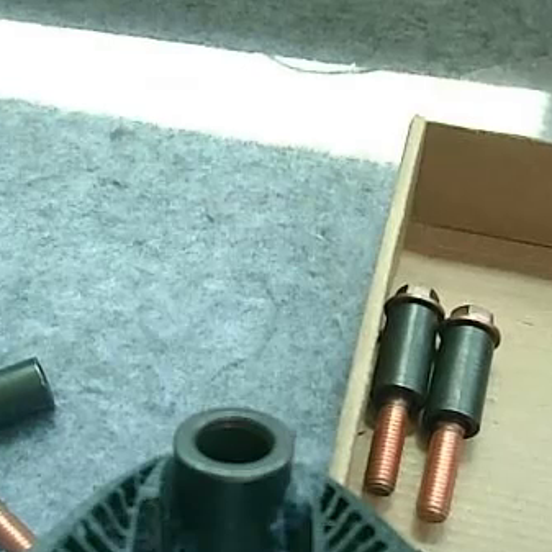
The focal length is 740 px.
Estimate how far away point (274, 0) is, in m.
0.387
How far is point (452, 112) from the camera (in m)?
0.339
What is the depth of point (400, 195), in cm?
23.2
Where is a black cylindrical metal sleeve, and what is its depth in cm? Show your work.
Pixel: (205, 498)
Opposite edges: (172, 520), (283, 530)
Size in the image = √((283 − 172)² + (530 − 520)²) = 111 px
True size ≈ 1.7 cm
Depth = focal length × true size ÷ size in the image = 740 × 1.7 ÷ 111 = 11.3 cm
